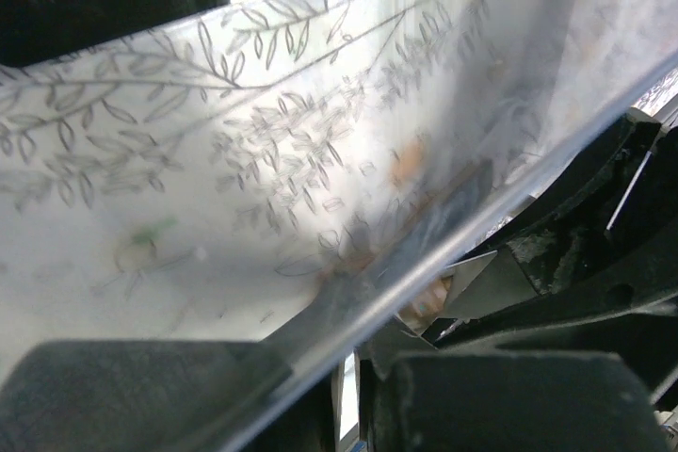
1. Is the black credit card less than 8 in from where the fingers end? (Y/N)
Y.
